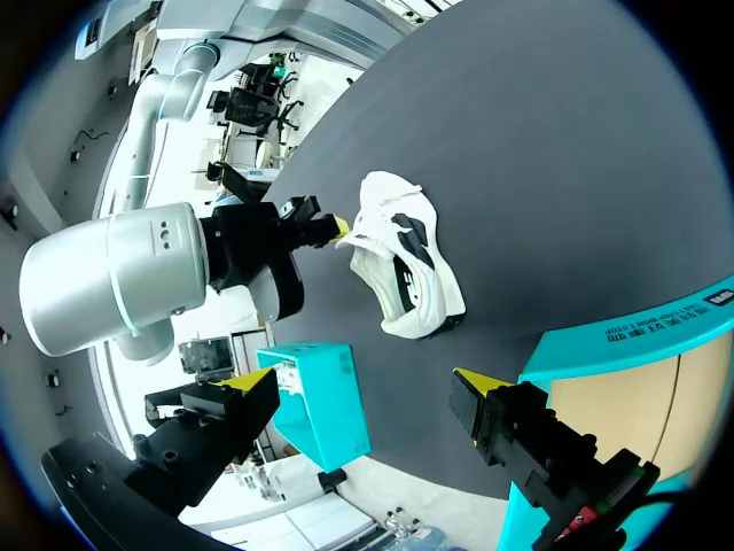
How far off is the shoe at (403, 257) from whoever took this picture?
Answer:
The camera is 30.7 cm from the shoe at (403, 257).
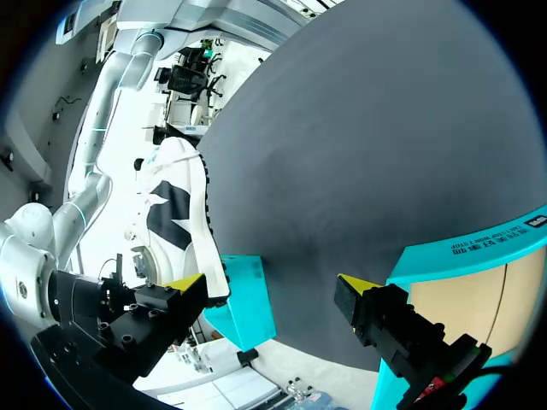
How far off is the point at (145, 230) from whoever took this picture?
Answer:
The camera is 17.8 cm from the point at (145, 230).
